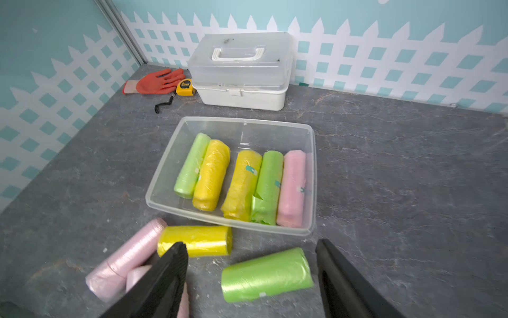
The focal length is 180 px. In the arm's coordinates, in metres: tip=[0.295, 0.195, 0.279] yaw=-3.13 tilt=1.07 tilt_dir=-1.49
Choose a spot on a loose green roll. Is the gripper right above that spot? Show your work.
Loose green roll: pixel (267, 275)
Spot straight below the gripper: (268, 275)
Offset right in the image ≈ -0.002 m
Offset up in the image ≈ 0.000 m
Image right, in the arm's axes = (cos(yaw), sin(yaw)) = (cos(-3.13), sin(-3.13)) = (-1.000, -0.012)
Image up, in the arm's axes = (-sin(yaw), cos(yaw)) = (0.012, -1.000)
Move = offset right × image right + offset up × image up = -0.002 × (-1.000, -0.012) + 0.000 × (0.012, -1.000) = (0.002, 0.000) m
Goal = tip + move = (0.295, 0.195) + (0.002, 0.000) = (0.297, 0.195) m
Length of the move = √(0.002² + 0.000²) = 0.002 m
Lined up (within 0.02 m)? 0.002 < 0.02, so yes
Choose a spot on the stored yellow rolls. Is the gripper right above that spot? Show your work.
Stored yellow rolls: pixel (212, 176)
Spot straight below the gripper: (268, 275)
Offset right in the image ≈ -0.111 m
Offset up in the image ≈ 0.164 m
Image right, in the arm's axes = (cos(yaw), sin(yaw)) = (cos(-3.13), sin(-3.13)) = (-1.000, -0.012)
Image up, in the arm's axes = (-sin(yaw), cos(yaw)) = (0.012, -1.000)
Move = offset right × image right + offset up × image up = -0.111 × (-1.000, -0.012) + 0.164 × (0.012, -1.000) = (0.113, -0.163) m
Goal = tip + move = (0.295, 0.195) + (0.113, -0.163) = (0.408, 0.032) m
Length of the move = √(0.113² + (-0.163)²) = 0.198 m
Lined up (within 0.02 m)? 0.198 ≥ 0.02, so no
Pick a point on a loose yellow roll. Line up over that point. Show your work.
Loose yellow roll: pixel (196, 241)
Spot straight below the gripper: (268, 275)
Offset right in the image ≈ -0.124 m
Offset up in the image ≈ 0.046 m
Image right, in the arm's axes = (cos(yaw), sin(yaw)) = (cos(-3.13), sin(-3.13)) = (-1.000, -0.012)
Image up, in the arm's axes = (-sin(yaw), cos(yaw)) = (0.012, -1.000)
Move = offset right × image right + offset up × image up = -0.124 × (-1.000, -0.012) + 0.046 × (0.012, -1.000) = (0.125, -0.045) m
Goal = tip + move = (0.295, 0.195) + (0.125, -0.045) = (0.420, 0.150) m
Length of the move = √(0.125² + (-0.045)²) = 0.133 m
Lined up to begin with (within 0.02 m)? 0.133 ≥ 0.02, so no
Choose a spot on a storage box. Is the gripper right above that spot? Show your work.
Storage box: pixel (243, 121)
Spot straight below the gripper: (268, 275)
Offset right in the image ≈ -0.041 m
Offset up in the image ≈ 0.265 m
Image right, in the arm's axes = (cos(yaw), sin(yaw)) = (cos(-3.13), sin(-3.13)) = (-1.000, -0.012)
Image up, in the arm's axes = (-sin(yaw), cos(yaw)) = (0.012, -1.000)
Move = offset right × image right + offset up × image up = -0.041 × (-1.000, -0.012) + 0.265 × (0.012, -1.000) = (0.044, -0.265) m
Goal = tip + move = (0.295, 0.195) + (0.044, -0.265) = (0.339, -0.070) m
Length of the move = √(0.044² + (-0.265)²) = 0.269 m
Lined up (within 0.02 m)? 0.269 ≥ 0.02, so no
